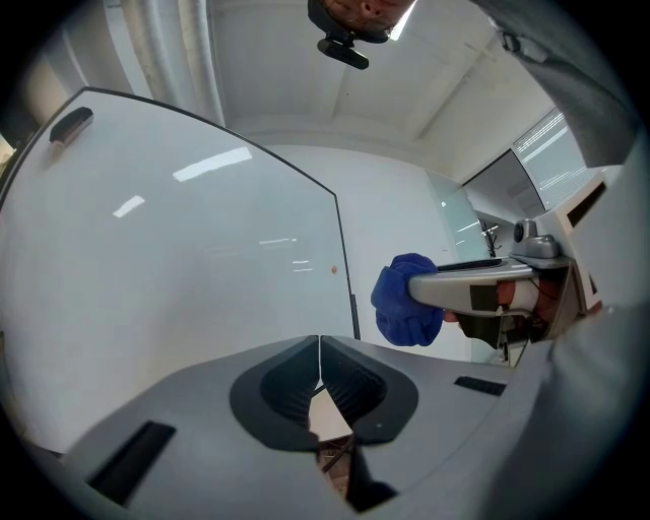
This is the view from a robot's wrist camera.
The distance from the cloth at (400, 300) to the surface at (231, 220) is 42cm.
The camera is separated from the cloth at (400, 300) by 13cm.
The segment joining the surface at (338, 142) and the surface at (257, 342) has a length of 192cm.
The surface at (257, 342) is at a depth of 35cm.
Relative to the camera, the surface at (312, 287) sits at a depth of 56cm.
